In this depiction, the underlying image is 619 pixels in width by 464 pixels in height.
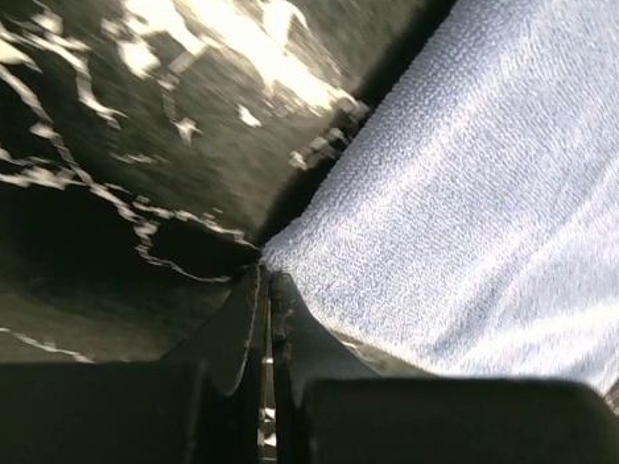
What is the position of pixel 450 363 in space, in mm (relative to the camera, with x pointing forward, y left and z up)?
(216, -57, -54)

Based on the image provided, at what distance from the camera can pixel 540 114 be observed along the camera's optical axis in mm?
173

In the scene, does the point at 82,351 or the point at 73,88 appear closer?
the point at 73,88

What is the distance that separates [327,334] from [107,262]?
0.064 metres

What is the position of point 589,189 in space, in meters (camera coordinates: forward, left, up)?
(0.204, -0.108, 0.017)

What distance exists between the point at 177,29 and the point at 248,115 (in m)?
0.027

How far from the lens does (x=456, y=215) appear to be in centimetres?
17.7

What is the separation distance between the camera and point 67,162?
112mm

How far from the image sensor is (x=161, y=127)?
11.9 centimetres

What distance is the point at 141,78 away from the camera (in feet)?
0.365

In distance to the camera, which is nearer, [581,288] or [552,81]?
[552,81]

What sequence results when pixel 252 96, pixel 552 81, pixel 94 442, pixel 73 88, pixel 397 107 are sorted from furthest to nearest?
pixel 552 81
pixel 397 107
pixel 252 96
pixel 73 88
pixel 94 442

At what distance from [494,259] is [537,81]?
0.066 meters

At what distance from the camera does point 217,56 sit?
0.117 metres

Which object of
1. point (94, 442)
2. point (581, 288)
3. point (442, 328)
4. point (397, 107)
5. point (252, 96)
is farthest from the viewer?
point (581, 288)

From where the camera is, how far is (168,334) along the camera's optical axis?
0.148 metres

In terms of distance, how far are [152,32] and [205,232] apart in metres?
0.053

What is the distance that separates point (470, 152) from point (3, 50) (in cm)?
13.2

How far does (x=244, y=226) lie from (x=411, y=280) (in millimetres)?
68

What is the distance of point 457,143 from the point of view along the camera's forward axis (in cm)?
16.1

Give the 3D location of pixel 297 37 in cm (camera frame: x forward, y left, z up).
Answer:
(12.4, 0.3, 4.8)

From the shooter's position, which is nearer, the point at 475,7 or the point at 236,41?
the point at 236,41

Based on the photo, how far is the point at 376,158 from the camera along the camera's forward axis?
150 millimetres
